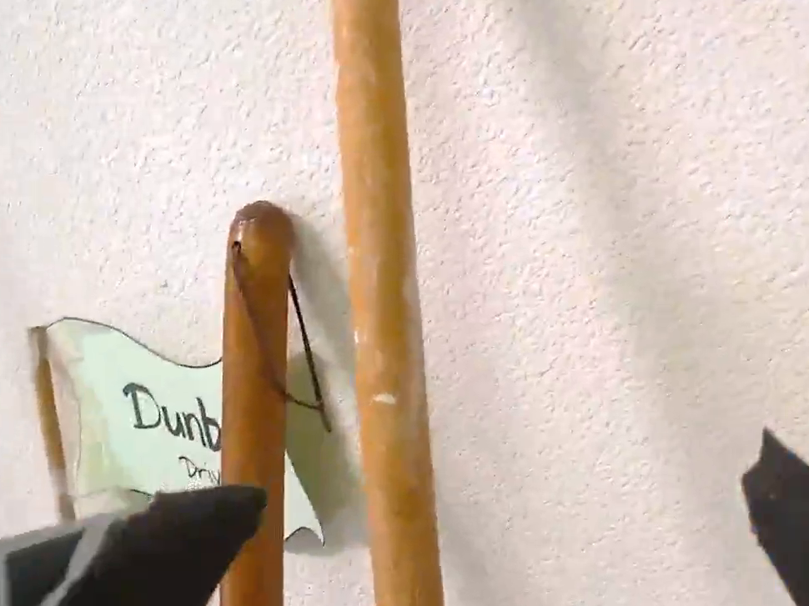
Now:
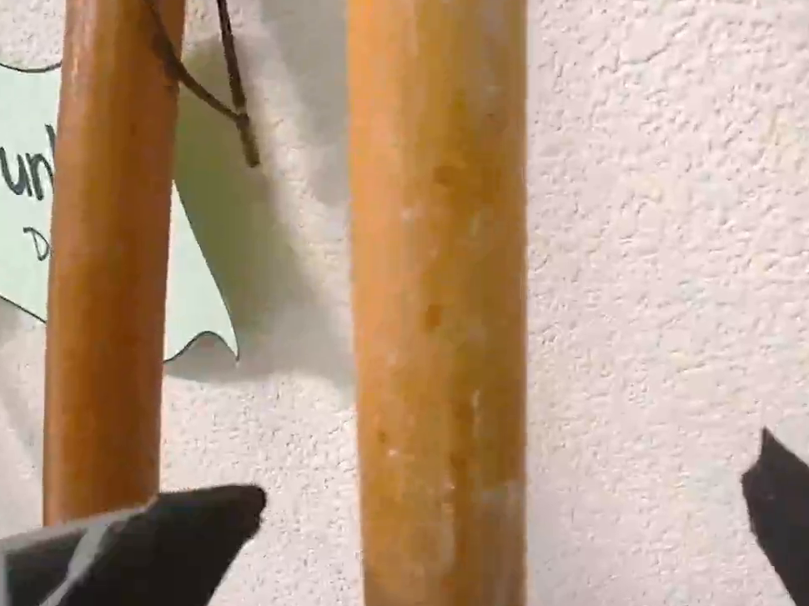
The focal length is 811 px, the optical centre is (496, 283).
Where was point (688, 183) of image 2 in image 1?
[573, 438]
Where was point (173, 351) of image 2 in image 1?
[281, 537]
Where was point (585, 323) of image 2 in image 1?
[530, 516]
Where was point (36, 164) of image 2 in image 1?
[189, 419]
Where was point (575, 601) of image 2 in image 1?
out of view
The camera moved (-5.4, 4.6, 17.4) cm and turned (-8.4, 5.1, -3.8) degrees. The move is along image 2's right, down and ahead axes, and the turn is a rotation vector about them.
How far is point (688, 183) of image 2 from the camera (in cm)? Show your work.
Match in image 1: (573, 438)
Lens distortion: small
Without the rotation = (573, 438) rotated by (8.4, -5.1, 3.8) degrees = (493, 319)
Parallax in x = 493 − 688 = -195 px
Pixels from centre = 493 − 496 = -3 px
Depth = (focal length × move right − pixels from centre × move ahead) / parallax = (811 × (-5.4) − (-3) × 17.4) / (-195) = (-4379.4 − (-52.2)) / (-195) = -4327.2 / (-195) = 22.2 cm
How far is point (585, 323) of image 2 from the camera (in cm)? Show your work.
Match in image 1: (530, 516)
Lens distortion: small
Without the rotation = (530, 516) rotated by (8.4, -5.1, 3.8) degrees = (447, 391)
Parallax in x = 447 − 585 = -138 px
Pixels from centre = 447 − 496 = -49 px
Depth = (focal length × move right − pixels from centre × move ahead) / parallax = (811 × (-5.4) − (-49) × 17.4) / (-138) = (-4379.4 − (-852.6)) / (-138) = -3526.8 / (-138) = 25.6 cm
